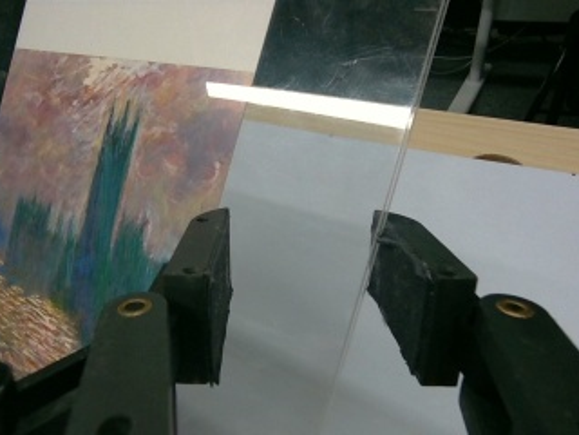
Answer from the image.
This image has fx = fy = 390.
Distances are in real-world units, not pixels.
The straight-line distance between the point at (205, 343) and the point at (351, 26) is 0.082 m.
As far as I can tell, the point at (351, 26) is 0.099 m from the camera.
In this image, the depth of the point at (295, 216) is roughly 0.105 m.
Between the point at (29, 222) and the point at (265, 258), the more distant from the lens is the point at (29, 222).
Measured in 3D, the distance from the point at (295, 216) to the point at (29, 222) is 0.127 m.
